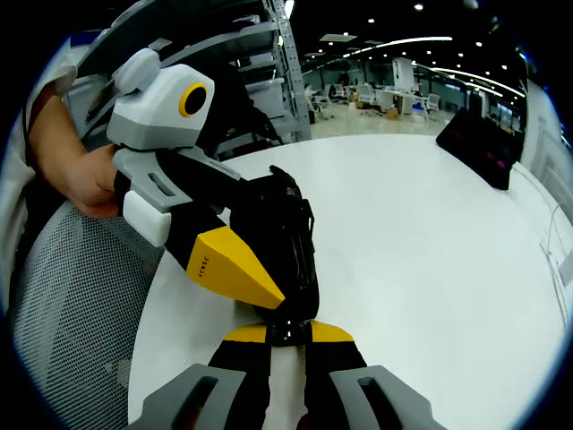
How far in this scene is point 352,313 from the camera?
0.404ft

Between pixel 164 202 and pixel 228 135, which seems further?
pixel 228 135

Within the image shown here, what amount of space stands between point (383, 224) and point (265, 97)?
3.349 feet

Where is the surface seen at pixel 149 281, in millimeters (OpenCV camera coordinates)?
(-190, 72, 199)

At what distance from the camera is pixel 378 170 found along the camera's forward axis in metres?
0.263

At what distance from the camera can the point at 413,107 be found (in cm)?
293.8

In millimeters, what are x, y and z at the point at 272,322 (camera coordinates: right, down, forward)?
(-10, 61, 113)

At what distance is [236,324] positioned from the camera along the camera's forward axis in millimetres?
131

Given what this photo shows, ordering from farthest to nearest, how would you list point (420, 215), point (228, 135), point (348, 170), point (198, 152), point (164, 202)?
1. point (228, 135)
2. point (348, 170)
3. point (420, 215)
4. point (198, 152)
5. point (164, 202)

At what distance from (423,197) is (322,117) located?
13.022 feet

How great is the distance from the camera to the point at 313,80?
13.278 feet

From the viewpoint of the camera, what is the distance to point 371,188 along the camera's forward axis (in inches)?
9.04

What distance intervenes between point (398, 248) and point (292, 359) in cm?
13.1

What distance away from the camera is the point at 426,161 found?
0.269 metres

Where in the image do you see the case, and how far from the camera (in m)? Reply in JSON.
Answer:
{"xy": [284, 237], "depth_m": 0.107}

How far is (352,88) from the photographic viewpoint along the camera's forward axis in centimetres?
385.6

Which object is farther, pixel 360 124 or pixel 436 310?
pixel 360 124

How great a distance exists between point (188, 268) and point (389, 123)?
12.542 ft
